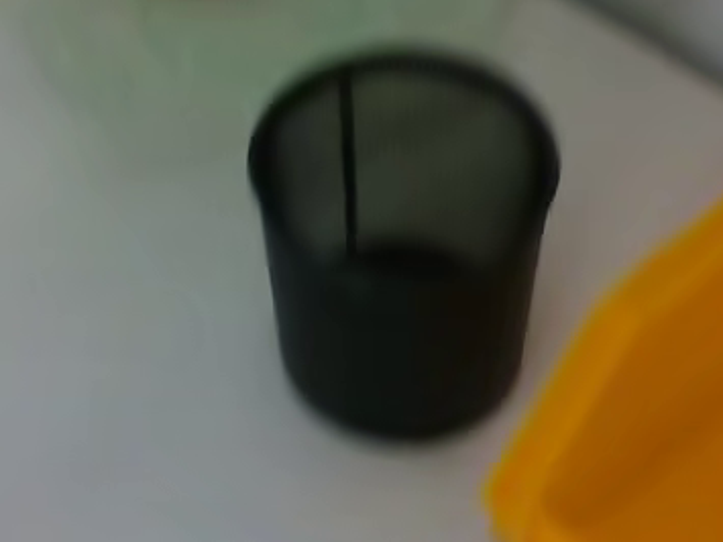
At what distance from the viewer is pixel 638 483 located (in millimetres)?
380

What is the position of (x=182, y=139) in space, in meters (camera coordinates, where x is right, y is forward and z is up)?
(-0.070, 0.475, 0.051)

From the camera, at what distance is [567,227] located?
0.45 metres

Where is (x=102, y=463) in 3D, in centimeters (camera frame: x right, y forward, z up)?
(-8.3, 39.3, -6.2)

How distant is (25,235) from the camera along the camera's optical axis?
449mm

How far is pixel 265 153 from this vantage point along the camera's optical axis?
34.9 centimetres

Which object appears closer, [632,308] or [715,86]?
[632,308]

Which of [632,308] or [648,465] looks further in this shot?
[648,465]

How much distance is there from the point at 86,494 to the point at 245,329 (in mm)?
77

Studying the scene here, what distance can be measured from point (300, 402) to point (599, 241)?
0.406ft

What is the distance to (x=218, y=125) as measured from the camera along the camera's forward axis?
0.48 m

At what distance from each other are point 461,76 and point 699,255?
9.4 centimetres

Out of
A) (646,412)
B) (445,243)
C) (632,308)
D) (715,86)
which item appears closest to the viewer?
(632,308)

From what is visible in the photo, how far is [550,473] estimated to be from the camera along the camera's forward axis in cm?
31.3

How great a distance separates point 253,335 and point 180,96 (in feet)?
0.39

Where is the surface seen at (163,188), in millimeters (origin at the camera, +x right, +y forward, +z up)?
(-75, 461, 31)

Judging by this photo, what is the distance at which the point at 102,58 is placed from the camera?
50.2cm

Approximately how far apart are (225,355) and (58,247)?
80 millimetres

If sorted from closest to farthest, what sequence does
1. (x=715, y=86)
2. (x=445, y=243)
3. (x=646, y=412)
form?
(x=646, y=412) < (x=445, y=243) < (x=715, y=86)

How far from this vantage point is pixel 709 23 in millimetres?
487

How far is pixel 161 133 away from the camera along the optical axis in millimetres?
477

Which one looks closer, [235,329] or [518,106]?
[518,106]

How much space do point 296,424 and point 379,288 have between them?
86mm
